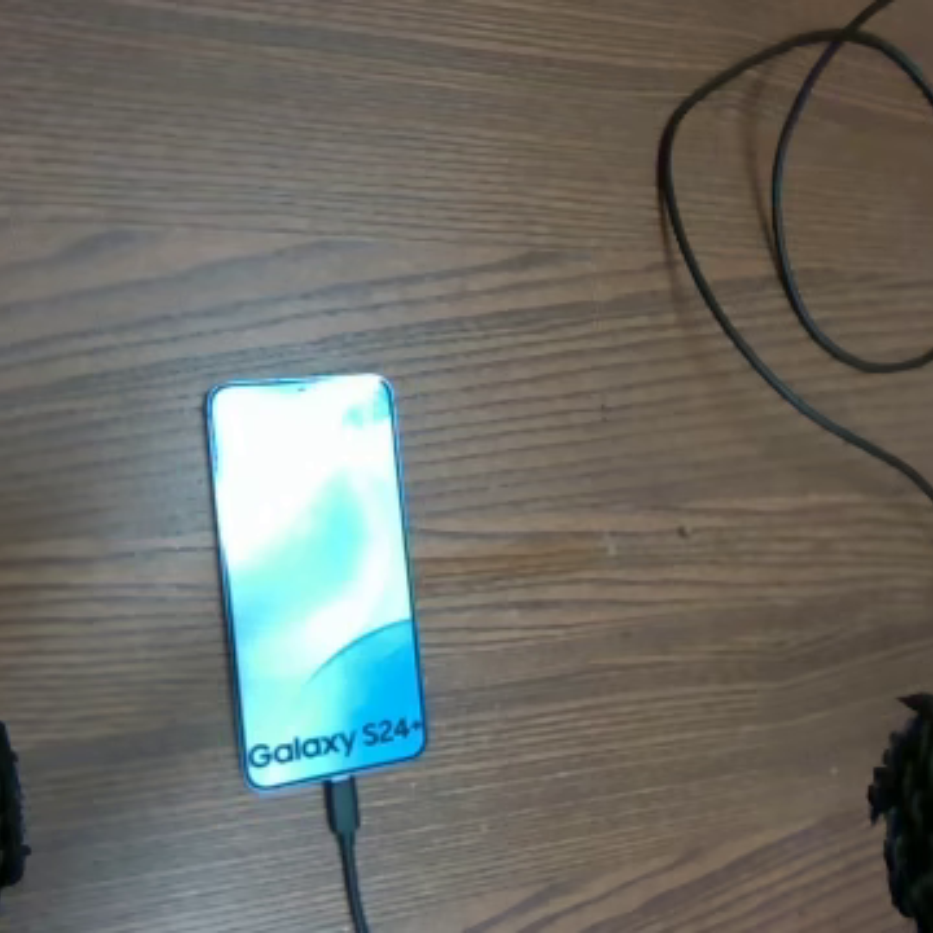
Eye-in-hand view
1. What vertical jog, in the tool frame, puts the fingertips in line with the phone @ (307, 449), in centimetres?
It's 7.0 centimetres down in the gripper's frame.
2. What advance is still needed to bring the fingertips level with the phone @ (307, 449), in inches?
That'd be 9.3 inches.
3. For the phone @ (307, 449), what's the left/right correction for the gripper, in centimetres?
About 4.8 centimetres left.
